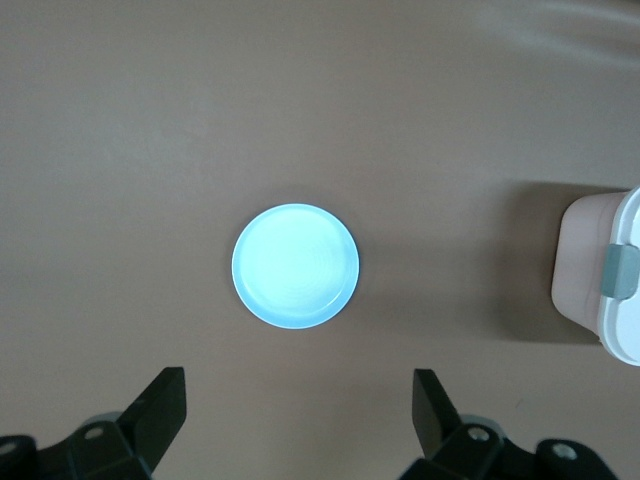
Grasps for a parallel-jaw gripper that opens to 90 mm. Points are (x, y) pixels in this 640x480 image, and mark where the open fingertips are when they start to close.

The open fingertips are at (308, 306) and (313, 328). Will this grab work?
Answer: Yes

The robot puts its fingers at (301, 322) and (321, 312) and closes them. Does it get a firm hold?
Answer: No

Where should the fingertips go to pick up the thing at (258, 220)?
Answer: [[337, 264], [364, 263]]

